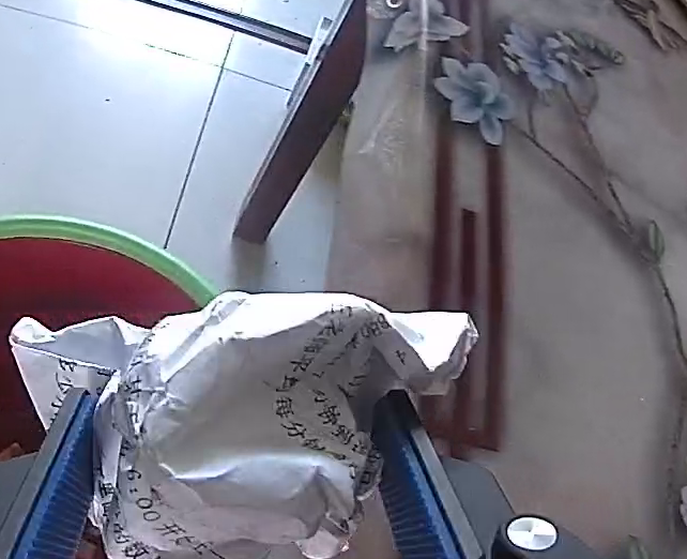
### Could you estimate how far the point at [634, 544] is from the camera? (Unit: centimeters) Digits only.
28.6

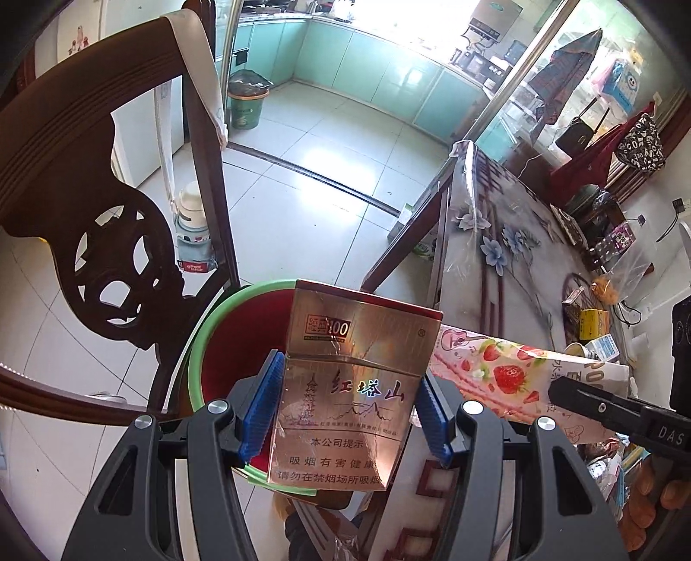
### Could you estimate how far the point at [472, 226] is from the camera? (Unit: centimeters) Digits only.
36.2

